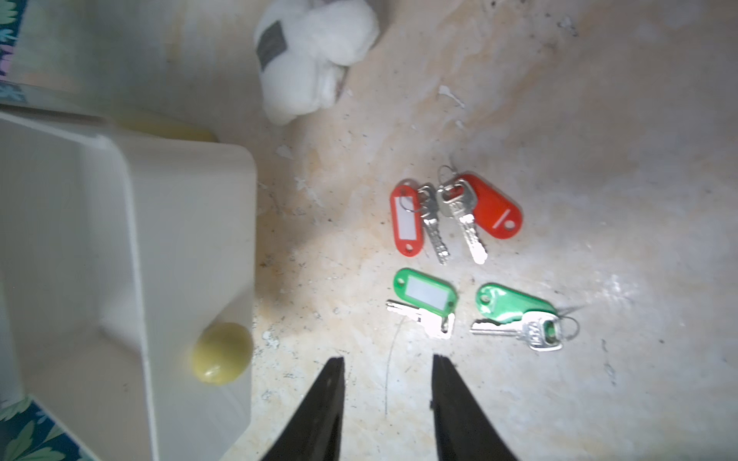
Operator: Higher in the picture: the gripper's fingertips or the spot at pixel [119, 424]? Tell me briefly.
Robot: In the picture, the gripper's fingertips appear higher than the spot at pixel [119, 424].
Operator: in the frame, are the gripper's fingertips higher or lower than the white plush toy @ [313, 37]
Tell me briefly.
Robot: The gripper's fingertips are lower in the frame.
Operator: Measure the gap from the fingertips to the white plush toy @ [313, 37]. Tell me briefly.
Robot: That's about 169mm.
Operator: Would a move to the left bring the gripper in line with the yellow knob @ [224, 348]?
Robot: Yes
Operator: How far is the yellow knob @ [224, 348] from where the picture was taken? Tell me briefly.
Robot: 133mm.
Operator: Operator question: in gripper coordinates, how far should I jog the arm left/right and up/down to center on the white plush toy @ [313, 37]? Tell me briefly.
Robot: Shift 41mm to the left and 112mm up.
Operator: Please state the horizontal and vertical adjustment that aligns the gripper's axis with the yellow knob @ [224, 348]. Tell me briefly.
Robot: You'd move 81mm to the left and 25mm down.
